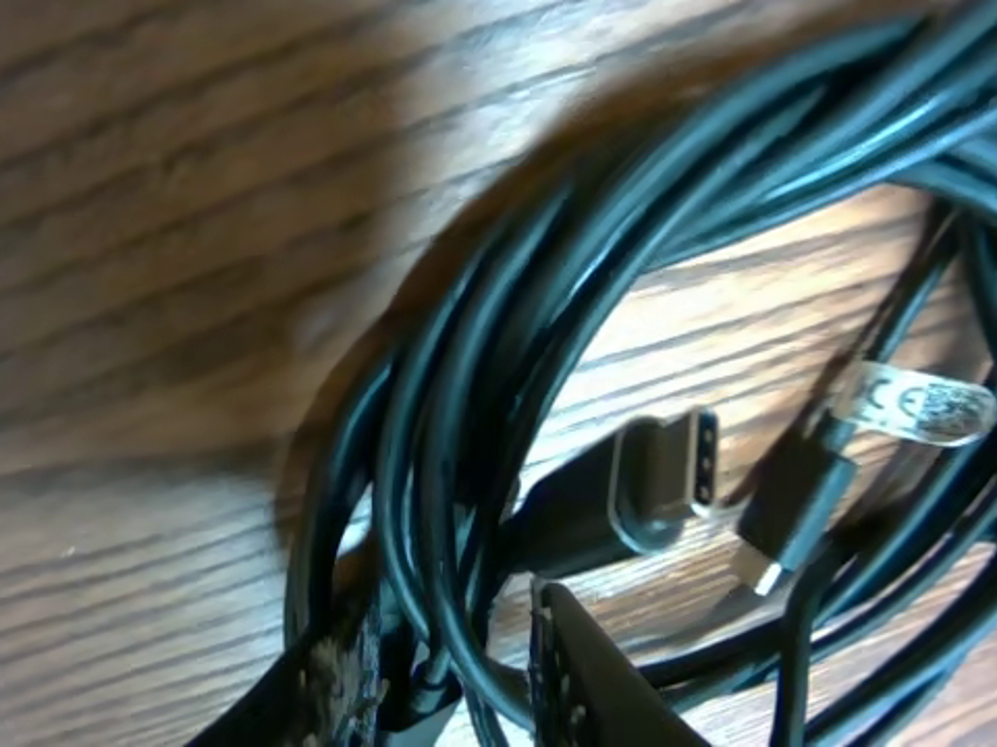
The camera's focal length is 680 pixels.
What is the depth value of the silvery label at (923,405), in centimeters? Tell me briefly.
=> The silvery label at (923,405) lies at roughly 10.4 centimeters from the camera.
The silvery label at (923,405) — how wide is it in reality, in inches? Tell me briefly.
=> The true width of the silvery label at (923,405) is 0.4 inches.
